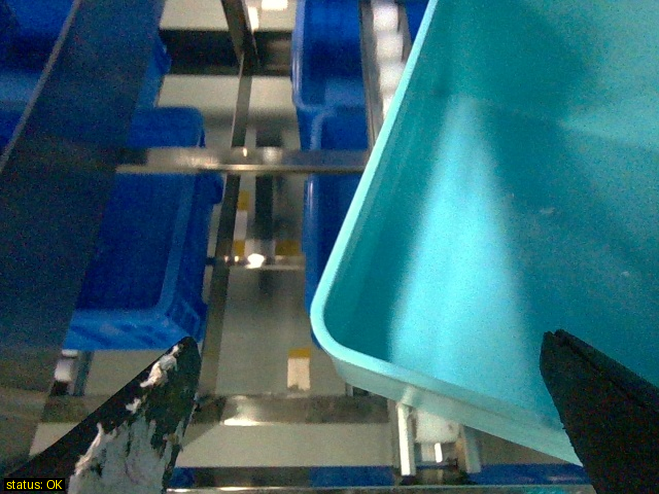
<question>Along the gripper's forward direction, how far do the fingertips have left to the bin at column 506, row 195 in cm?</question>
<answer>18.0</answer>
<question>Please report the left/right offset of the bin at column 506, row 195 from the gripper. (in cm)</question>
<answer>right 10.3</answer>
